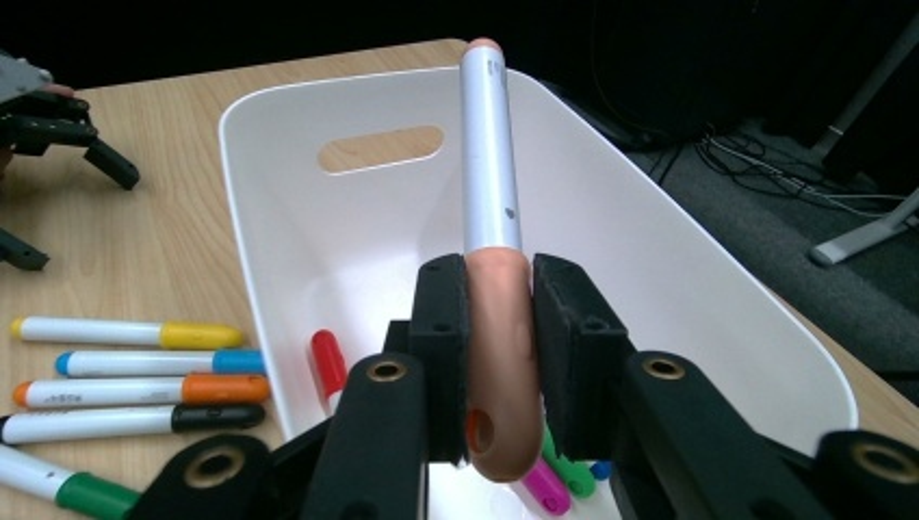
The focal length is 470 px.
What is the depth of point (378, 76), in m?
0.264
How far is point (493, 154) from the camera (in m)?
0.137
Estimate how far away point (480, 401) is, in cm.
9.0
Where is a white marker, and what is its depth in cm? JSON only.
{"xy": [501, 388], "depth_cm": 8.9}
